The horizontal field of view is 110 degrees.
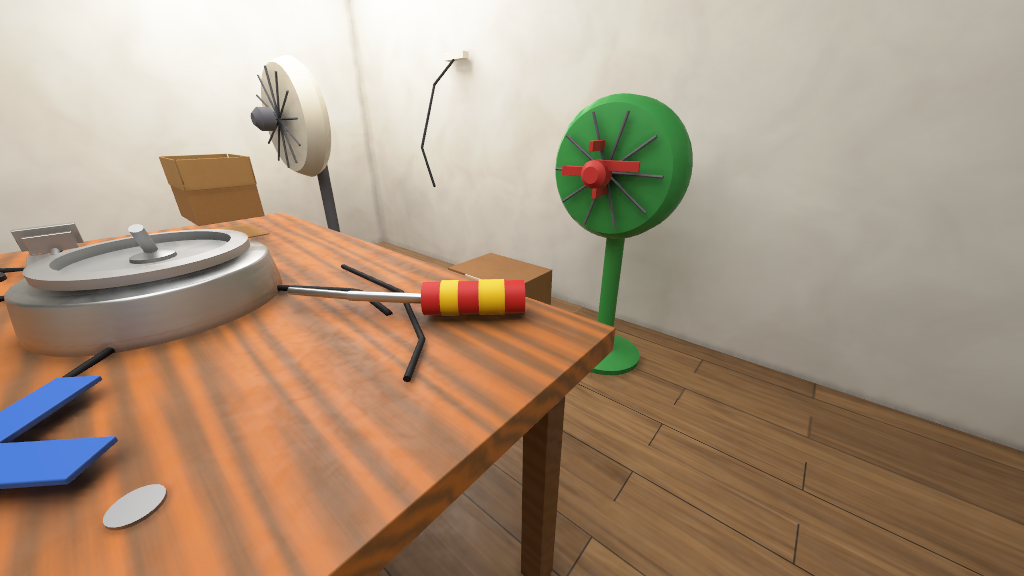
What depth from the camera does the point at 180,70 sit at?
229.2 cm

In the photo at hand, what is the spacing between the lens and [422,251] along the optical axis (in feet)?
10.858

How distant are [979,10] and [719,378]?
1.439 metres

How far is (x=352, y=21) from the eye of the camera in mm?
2947

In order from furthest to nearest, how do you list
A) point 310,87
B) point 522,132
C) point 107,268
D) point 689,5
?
point 522,132, point 310,87, point 689,5, point 107,268

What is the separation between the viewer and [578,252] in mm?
2239

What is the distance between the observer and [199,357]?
1.907ft

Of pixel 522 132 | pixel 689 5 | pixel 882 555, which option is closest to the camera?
pixel 882 555

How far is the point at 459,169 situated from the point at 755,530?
2511 millimetres

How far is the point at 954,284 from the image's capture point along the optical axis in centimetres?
127.9

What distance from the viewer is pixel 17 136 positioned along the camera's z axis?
1902 mm

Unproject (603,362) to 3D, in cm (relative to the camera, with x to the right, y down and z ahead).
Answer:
(43.2, 35.2, 172.1)

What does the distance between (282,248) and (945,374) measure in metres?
2.373

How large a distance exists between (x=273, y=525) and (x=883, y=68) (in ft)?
6.478

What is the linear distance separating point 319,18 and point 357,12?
0.291 m

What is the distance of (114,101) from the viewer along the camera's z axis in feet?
6.957

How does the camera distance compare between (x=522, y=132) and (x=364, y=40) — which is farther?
(x=364, y=40)

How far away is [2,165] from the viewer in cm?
189.0

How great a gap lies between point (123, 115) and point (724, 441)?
11.686 ft

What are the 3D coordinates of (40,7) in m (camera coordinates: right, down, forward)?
(-2.399, -1.427, 1.856)

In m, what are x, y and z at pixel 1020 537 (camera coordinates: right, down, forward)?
(1.430, 0.702, 1.026)

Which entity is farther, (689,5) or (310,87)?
(310,87)

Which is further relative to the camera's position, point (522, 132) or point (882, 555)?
point (522, 132)
